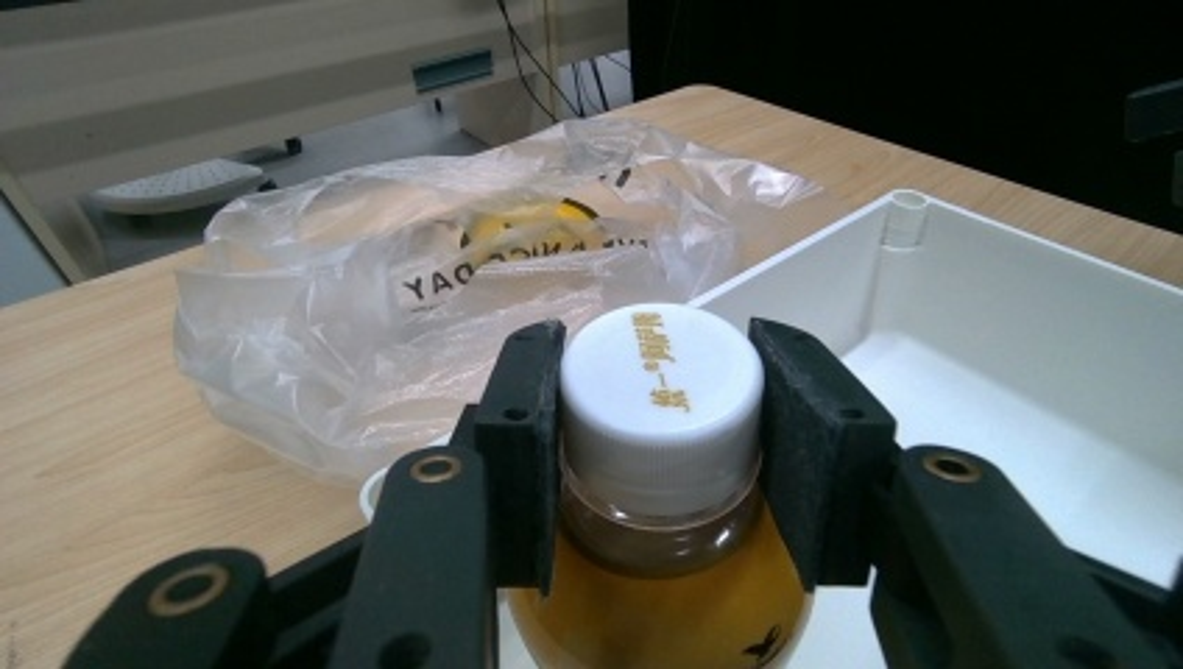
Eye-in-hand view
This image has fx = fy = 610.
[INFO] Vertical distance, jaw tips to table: 146 millimeters.
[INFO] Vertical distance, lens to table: 225 millimeters.
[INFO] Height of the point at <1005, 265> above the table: 63 millimeters.
